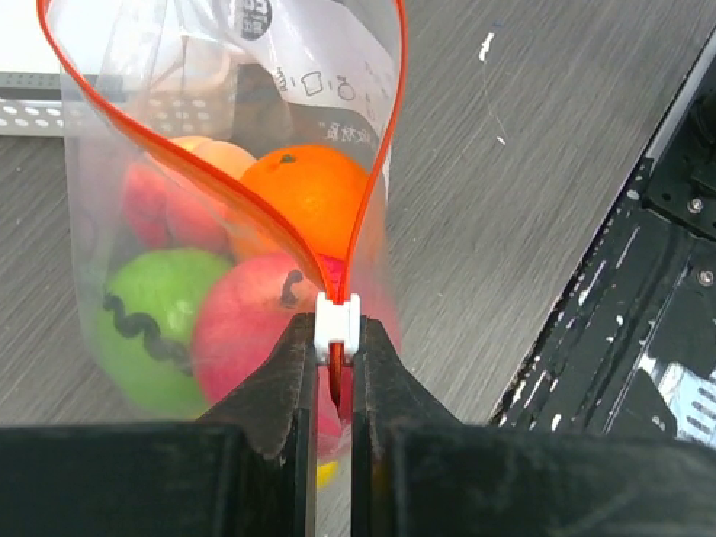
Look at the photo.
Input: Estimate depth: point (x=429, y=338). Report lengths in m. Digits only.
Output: 0.386
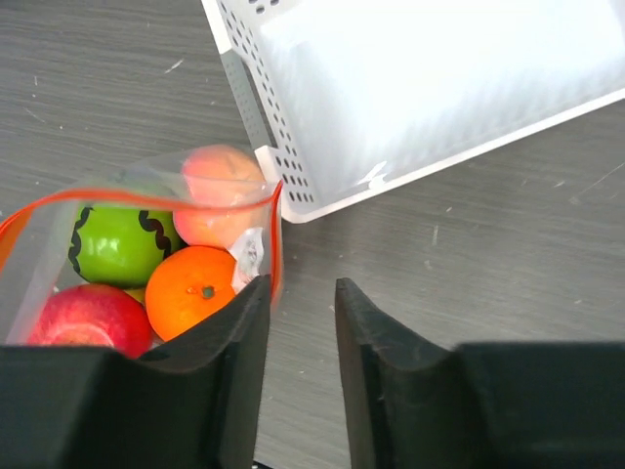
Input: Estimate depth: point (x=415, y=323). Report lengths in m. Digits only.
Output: 0.341
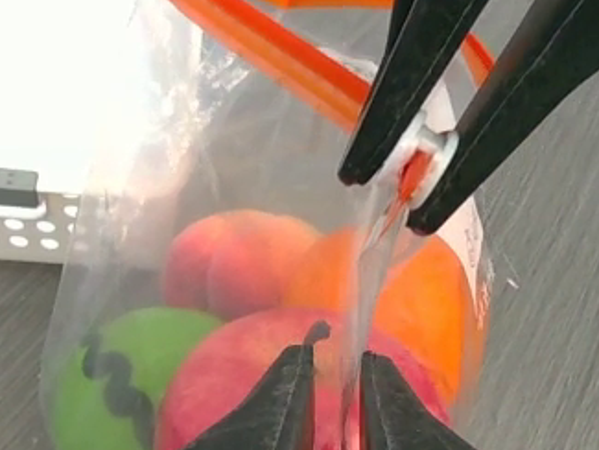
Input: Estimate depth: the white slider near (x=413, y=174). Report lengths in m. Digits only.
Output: 0.126
